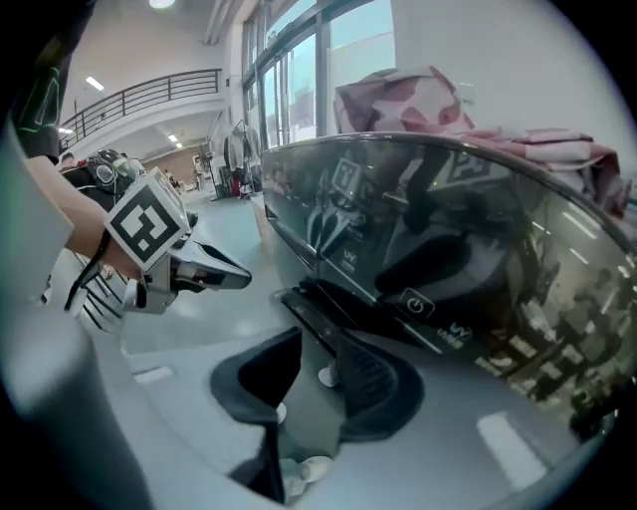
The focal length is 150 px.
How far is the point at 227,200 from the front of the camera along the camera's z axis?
2997 mm

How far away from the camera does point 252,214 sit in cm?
222.5

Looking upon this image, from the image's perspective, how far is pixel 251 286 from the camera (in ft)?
3.510

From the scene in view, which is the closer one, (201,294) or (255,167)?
(201,294)

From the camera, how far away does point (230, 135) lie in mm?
2013

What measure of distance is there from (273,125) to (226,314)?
270.0 cm

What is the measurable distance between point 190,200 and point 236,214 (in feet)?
9.446

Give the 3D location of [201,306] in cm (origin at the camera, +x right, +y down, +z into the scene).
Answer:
(-86.1, 36.7, 89.2)

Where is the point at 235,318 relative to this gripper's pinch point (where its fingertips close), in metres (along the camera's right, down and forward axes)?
(-0.540, 0.349, 0.745)

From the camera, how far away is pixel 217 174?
320.8 cm

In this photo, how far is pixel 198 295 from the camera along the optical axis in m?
0.964

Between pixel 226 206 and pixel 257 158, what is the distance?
1116 mm

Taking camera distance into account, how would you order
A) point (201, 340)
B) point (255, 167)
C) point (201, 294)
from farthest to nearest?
point (255, 167), point (201, 294), point (201, 340)

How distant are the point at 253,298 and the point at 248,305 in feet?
0.207

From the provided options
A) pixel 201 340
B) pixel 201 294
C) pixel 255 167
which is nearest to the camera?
pixel 201 340

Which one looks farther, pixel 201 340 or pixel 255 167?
pixel 255 167

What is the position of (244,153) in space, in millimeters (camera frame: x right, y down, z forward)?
(-1379, -1841, 2250)

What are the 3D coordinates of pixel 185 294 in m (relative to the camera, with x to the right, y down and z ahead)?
(-1.088, 0.313, 0.954)

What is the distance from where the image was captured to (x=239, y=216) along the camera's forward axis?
2188 millimetres

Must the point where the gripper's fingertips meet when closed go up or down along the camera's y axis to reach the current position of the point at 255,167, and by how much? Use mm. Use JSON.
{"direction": "up", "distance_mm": 1736}

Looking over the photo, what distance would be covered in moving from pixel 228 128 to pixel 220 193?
5.424 ft

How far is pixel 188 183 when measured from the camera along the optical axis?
11.805 feet

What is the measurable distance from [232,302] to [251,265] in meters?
0.395

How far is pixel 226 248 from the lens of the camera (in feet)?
4.846

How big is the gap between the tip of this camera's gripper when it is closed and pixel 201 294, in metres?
1.290
